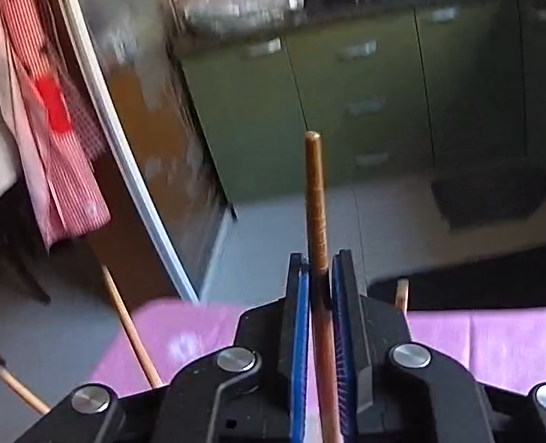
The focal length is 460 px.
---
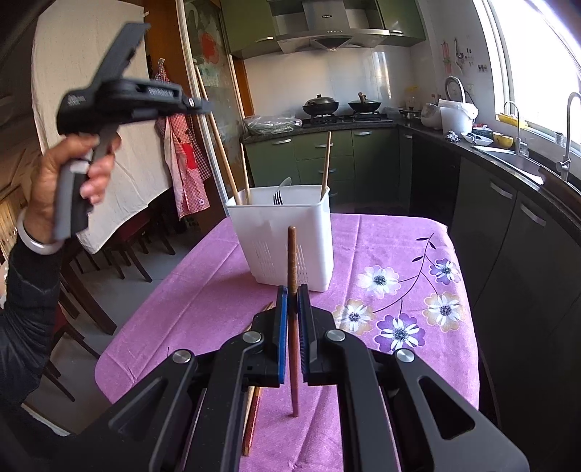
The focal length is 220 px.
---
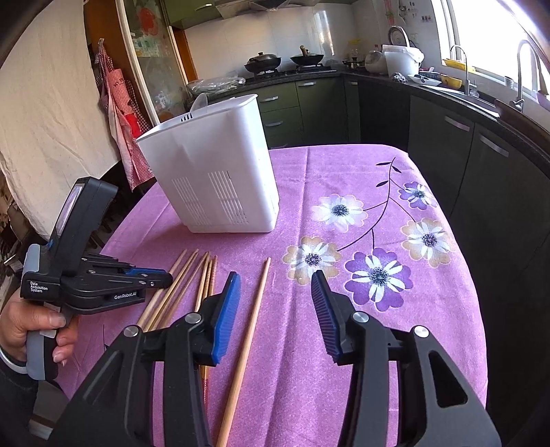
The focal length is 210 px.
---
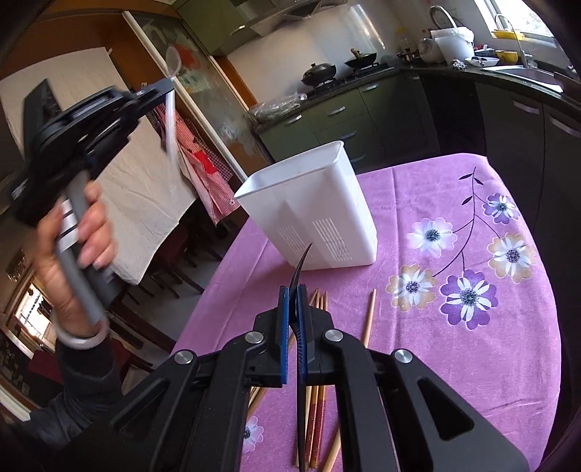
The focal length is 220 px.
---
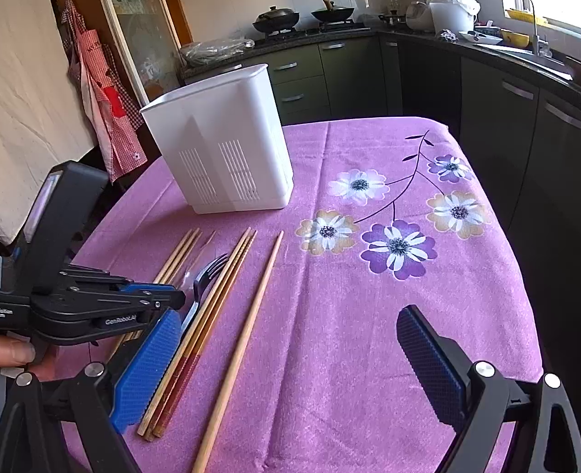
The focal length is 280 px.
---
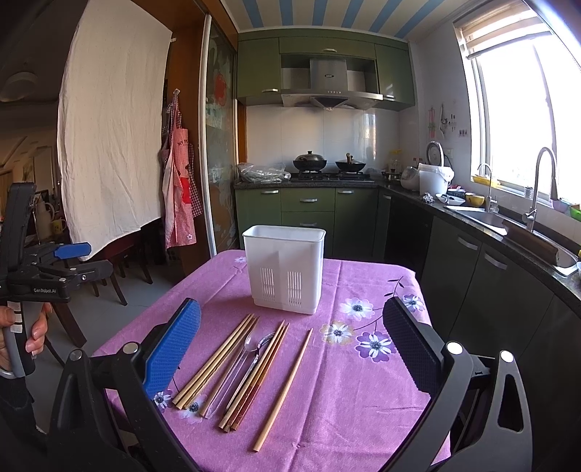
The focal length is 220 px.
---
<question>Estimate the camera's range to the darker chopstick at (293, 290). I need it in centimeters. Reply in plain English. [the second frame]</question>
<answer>The darker chopstick at (293, 290) sits 13 cm from the camera.</answer>
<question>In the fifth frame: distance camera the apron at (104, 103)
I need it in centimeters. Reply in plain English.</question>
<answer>The range from the camera to the apron at (104, 103) is 98 cm.</answer>
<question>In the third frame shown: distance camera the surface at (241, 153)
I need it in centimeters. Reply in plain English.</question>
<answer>Seen from the camera, the surface at (241, 153) lies at a depth of 19 cm.</answer>
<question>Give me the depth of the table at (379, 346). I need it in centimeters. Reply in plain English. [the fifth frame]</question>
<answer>The table at (379, 346) has a depth from the camera of 19 cm.</answer>
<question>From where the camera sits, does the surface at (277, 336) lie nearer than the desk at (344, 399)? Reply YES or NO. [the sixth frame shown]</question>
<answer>NO.</answer>
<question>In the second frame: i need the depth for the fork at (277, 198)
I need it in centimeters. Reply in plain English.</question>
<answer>The z-distance from the camera to the fork at (277, 198) is 32 cm.</answer>
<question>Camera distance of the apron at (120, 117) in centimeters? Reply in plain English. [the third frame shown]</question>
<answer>The distance between the lens and the apron at (120, 117) is 86 cm.</answer>
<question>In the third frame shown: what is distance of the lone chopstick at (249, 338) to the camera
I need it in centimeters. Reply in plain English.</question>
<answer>Along the camera's viewing axis, the lone chopstick at (249, 338) is 17 cm out.</answer>
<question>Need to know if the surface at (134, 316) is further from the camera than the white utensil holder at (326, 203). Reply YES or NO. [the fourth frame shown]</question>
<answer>YES.</answer>
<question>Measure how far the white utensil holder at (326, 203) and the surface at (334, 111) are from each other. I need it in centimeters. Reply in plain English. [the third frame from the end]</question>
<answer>distance from the white utensil holder at (326, 203) to the surface at (334, 111) is roughly 158 cm</answer>
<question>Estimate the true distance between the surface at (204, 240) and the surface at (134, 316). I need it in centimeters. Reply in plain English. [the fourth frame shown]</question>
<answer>The distance from the surface at (204, 240) to the surface at (134, 316) is 115 cm.</answer>
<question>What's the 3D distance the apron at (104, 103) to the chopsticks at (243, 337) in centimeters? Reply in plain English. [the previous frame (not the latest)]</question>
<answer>The 3D distance between the apron at (104, 103) and the chopsticks at (243, 337) comes to 131 cm.</answer>
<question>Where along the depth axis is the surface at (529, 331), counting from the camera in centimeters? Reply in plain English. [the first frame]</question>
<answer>The surface at (529, 331) sits 37 cm from the camera.</answer>
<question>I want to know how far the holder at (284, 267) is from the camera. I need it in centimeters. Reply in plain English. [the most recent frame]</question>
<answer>Measured from the camera, the holder at (284, 267) is 39 cm away.</answer>
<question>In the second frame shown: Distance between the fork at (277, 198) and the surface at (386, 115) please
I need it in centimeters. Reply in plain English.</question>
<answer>The segment joining the fork at (277, 198) and the surface at (386, 115) has a length of 212 cm.</answer>
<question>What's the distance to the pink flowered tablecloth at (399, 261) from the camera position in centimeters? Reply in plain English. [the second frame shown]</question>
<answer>Looking through the camera, the pink flowered tablecloth at (399, 261) is about 37 cm away.</answer>
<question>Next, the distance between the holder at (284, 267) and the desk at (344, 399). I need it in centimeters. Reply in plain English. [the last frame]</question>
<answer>Straight-line distance, the holder at (284, 267) to the desk at (344, 399): 24 cm.</answer>
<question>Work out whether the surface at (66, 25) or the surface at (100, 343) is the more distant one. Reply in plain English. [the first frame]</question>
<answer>Depth comparison of the surface at (66, 25) and the surface at (100, 343): the farther is the surface at (100, 343).</answer>
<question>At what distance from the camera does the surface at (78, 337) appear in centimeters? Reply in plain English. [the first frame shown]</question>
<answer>The surface at (78, 337) appears at a camera distance of 164 cm.</answer>
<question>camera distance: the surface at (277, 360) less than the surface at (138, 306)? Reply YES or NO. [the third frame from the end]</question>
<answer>YES.</answer>
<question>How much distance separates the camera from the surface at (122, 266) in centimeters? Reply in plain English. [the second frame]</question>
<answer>In camera coordinates, the surface at (122, 266) has a depth of 192 cm.</answer>
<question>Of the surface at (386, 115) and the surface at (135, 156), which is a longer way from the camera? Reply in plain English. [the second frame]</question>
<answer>Of the two, the surface at (386, 115) and the surface at (135, 156), the farther is the surface at (386, 115).</answer>
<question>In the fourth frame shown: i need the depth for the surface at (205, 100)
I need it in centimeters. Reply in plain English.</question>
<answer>In camera coordinates, the surface at (205, 100) has a depth of 119 cm.</answer>
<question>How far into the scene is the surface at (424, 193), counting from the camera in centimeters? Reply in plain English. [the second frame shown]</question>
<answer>Judging by eye, the surface at (424, 193) is 127 cm from the camera.</answer>
